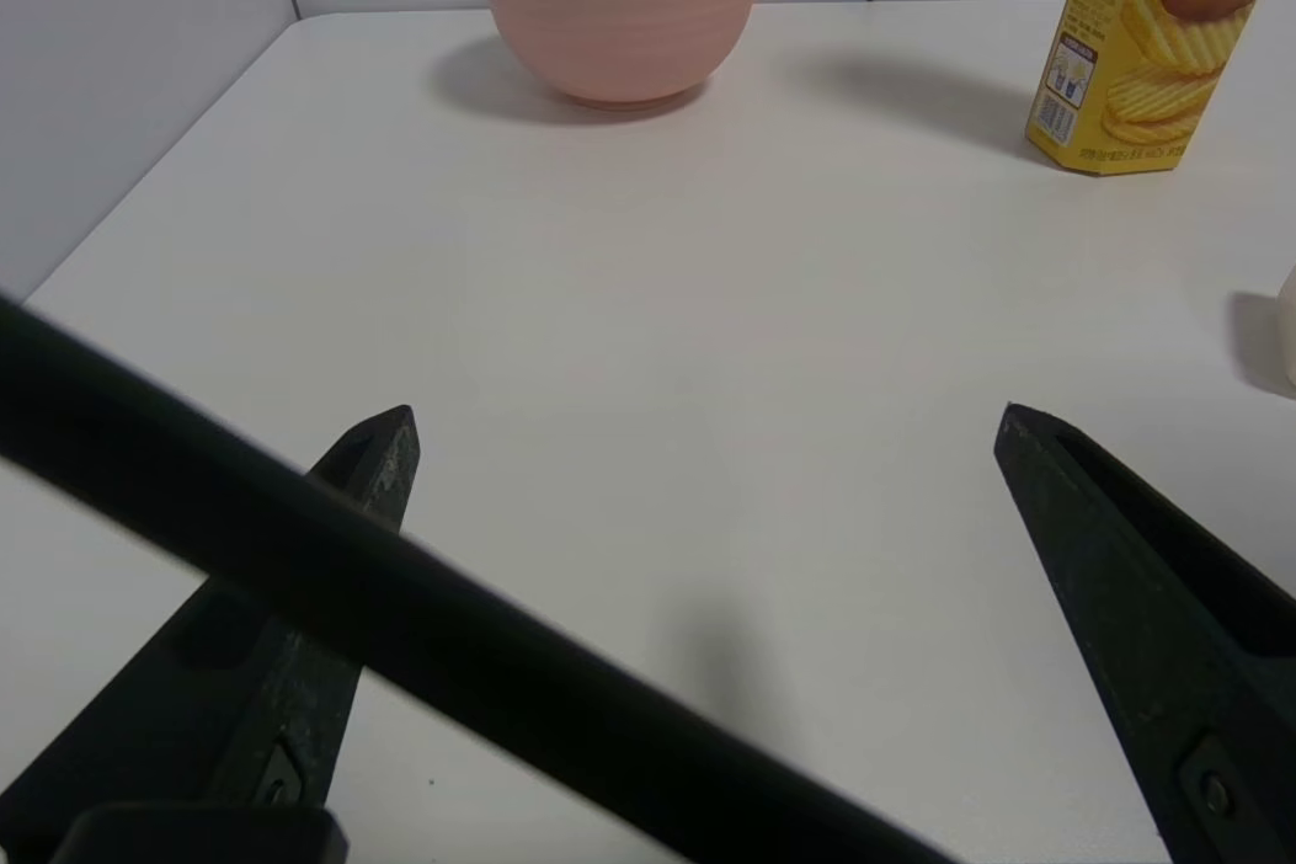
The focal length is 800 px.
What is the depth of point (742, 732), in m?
0.181
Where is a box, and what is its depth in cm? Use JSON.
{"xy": [1140, 51], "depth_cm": 32.5}
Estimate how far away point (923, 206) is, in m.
0.346
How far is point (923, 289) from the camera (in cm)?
30.1
